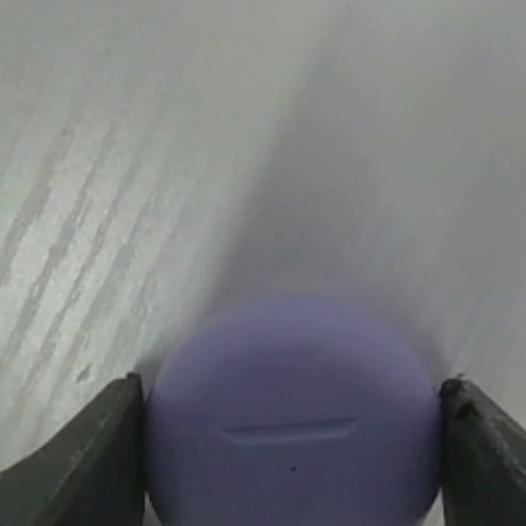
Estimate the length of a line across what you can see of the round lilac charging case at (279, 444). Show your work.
Actual size ≈ 4.4 cm
Edge pixels: (148, 444), (437, 444)
Apparent size = 437 − 148 = 289 px
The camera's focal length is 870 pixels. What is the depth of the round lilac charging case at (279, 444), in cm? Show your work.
Distance from the camera = focal length × actual size ÷ apparent size = 870 × 4.4 ÷ 289 = 13.2 cm
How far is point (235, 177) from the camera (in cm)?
14.5
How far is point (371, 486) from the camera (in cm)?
13.1
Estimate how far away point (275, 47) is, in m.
0.142
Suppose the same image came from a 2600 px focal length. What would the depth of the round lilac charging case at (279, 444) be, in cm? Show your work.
Distance from the camera = focal length × actual size ÷ apparent size = 2600 × 4.4 ÷ 289 = 39.6 cm
